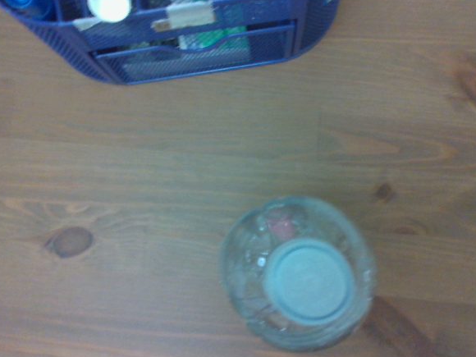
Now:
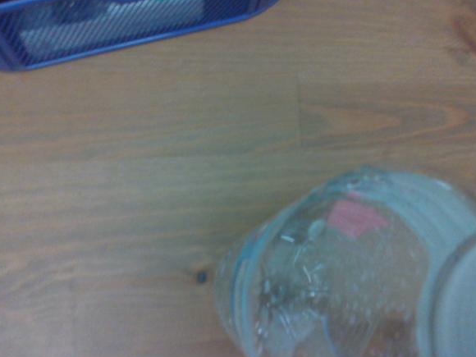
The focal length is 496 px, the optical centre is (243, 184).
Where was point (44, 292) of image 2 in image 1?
[127, 231]
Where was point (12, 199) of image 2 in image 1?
[115, 168]
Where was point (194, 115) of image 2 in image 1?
[241, 126]
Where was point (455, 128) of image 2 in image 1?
[440, 160]
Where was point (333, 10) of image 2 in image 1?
[359, 57]
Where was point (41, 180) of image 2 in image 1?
[134, 158]
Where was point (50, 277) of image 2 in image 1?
[132, 223]
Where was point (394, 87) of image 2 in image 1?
[397, 122]
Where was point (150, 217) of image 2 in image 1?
[201, 193]
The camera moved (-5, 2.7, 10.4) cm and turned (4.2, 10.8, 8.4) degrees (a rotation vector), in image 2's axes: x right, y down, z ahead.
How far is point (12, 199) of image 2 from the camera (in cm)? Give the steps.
In image 1: (115, 168)
Lens distortion: small
Corrected for the turn = (115, 168) rotated by (-4.2, -10.8, -8.4) degrees = (11, 232)
Parallax in y = 232 − 199 = 33 px
Pixels from centre = 232 − 184 = 48 px
Depth = (focal length × move down − pixels from centre × move ahead) / parallax = (496 × 2.7 − 48 × 10.4) / 33 = (1339.2 − 499.2) / 33 = 840 / 33 = 25.5 cm
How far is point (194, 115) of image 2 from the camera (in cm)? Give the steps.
In image 1: (241, 126)
Lens distortion: small
Corrected for the turn = (241, 126) rotated by (-4.2, -10.8, -8.4) degrees = (141, 170)
Parallax in y = 170 − 115 = 55 px
Pixels from centre = 170 − 184 = -14 px
Depth = (focal length × move down − pixels from centre × move ahead) / parallax = (496 × 2.7 − (-14) × 10.4) / 55 = (1339.2 − (-145.6)) / 55 = 1484.8 / 55 = 27.0 cm
